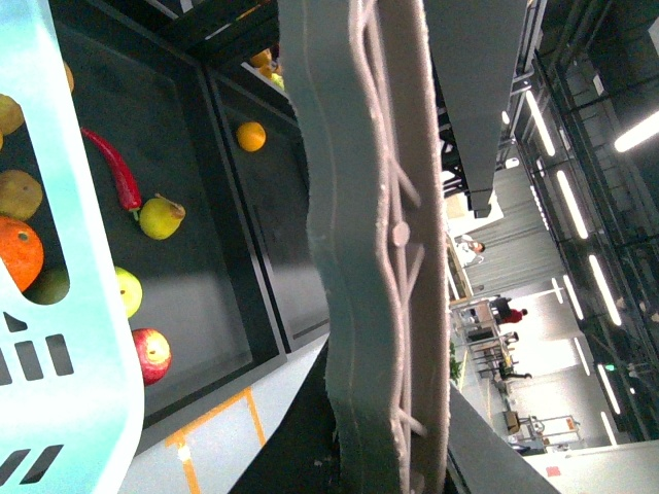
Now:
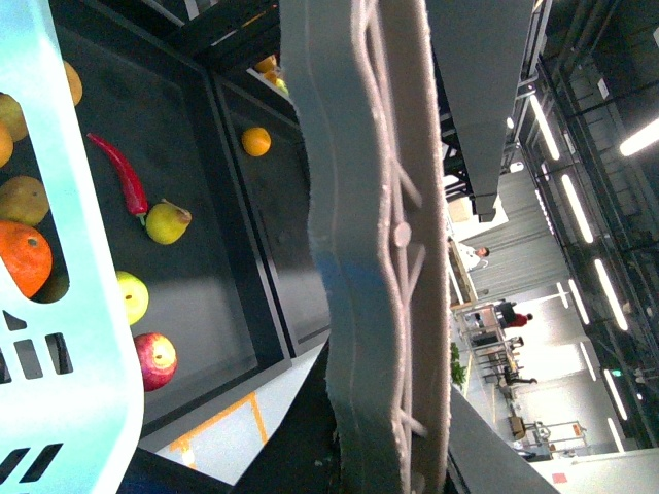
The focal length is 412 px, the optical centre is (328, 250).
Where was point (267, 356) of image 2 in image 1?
[261, 352]
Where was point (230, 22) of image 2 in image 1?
[223, 15]
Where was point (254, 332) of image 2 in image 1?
[249, 328]
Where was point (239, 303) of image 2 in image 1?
[234, 298]
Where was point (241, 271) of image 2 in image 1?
[236, 266]
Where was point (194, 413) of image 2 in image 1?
[188, 408]
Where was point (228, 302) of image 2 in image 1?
[222, 297]
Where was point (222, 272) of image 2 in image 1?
[217, 267]
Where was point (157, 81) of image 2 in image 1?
[150, 75]
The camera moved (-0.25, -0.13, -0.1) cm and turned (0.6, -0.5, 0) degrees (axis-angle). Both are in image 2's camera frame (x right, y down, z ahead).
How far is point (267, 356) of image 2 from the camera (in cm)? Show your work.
Match in image 1: (261, 352)
Lens distortion: small
Without the rotation = (261, 352) rotated by (-0.6, 0.5, 0) degrees = (265, 356)
Disparity in x = 265 − 267 = -2 px, too small to triangulate
Estimated depth ≈ 89.2 cm
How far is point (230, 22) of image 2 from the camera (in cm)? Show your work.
Match in image 1: (223, 15)
Lens distortion: small
Without the rotation = (223, 15) rotated by (-0.6, 0.5, 0) degrees = (227, 21)
Disparity in x = 227 − 230 = -3 px, too small to triangulate
Estimated depth ≈ 87.8 cm
